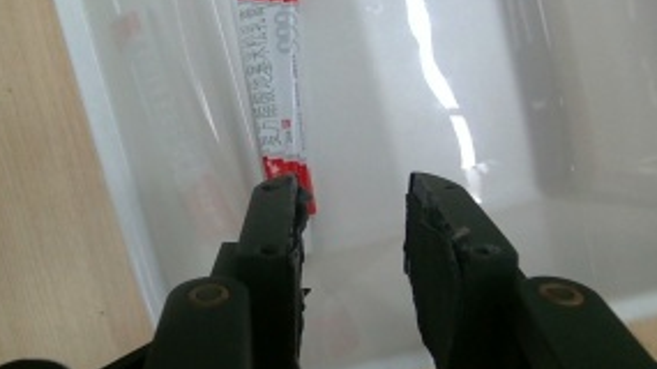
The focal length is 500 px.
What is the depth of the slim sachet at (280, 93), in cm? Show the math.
Actual size ≈ 2.5 cm
Endpoints: (248, 96), (299, 92)
Size in pixels = √((299 - 248)² + (96 - 92)²) = 51 px
Distance = focal length · actual size / size in pixels = 500 · 2.5 / 51 = 24.5 cm
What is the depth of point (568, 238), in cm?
24.6
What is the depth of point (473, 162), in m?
0.25
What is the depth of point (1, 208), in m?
0.26
